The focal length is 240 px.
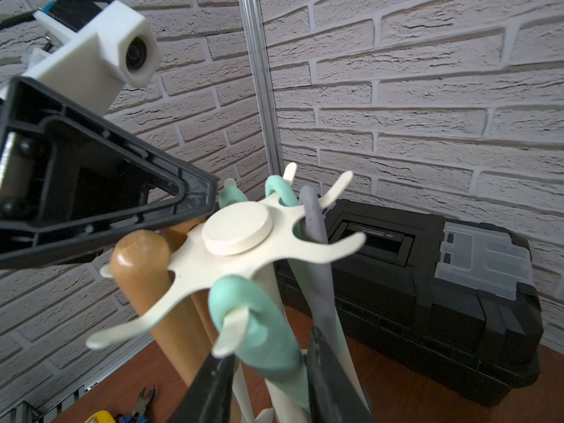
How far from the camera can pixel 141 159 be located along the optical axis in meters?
0.100

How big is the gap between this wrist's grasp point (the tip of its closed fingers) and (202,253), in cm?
4.4

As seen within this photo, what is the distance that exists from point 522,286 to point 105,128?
17.21 inches

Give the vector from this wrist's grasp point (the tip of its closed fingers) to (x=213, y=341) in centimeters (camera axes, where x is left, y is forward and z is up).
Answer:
(3.2, 2.6, -1.3)

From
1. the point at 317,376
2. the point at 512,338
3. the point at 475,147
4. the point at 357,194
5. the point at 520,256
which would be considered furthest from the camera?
the point at 357,194

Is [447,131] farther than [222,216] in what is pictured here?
Yes

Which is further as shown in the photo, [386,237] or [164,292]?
[386,237]

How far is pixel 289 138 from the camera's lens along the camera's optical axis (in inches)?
24.27

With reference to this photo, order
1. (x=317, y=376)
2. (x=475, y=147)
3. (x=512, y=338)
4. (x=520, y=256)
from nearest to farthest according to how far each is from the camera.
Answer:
(x=317, y=376) → (x=512, y=338) → (x=520, y=256) → (x=475, y=147)

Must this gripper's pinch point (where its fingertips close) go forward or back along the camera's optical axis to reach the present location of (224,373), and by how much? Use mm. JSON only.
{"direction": "back", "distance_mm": 22}

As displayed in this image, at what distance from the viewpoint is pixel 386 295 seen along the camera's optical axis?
1.130 ft

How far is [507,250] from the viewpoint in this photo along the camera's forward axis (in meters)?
0.349

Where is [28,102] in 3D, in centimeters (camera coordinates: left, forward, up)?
(10.5, 9.2, 4.2)

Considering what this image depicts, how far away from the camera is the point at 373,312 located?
0.374 meters

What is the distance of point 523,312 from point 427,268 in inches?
3.87

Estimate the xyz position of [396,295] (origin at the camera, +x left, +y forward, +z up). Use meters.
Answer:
(-0.156, 0.333, -0.106)

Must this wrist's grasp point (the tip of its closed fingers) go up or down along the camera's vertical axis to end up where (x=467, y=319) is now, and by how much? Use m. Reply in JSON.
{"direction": "down", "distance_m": 0.071}

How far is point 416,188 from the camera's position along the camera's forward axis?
17.78 inches

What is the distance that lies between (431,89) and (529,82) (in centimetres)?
10.4

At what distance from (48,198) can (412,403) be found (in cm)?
48.8

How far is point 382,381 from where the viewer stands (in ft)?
1.304

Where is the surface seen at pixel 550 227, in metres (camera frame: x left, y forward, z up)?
(-0.375, 0.351, -0.021)

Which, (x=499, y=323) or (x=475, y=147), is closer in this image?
(x=499, y=323)

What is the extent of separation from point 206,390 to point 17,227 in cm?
8.9

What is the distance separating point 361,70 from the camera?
424mm

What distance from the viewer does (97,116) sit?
0.096 meters

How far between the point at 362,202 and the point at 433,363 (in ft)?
0.983
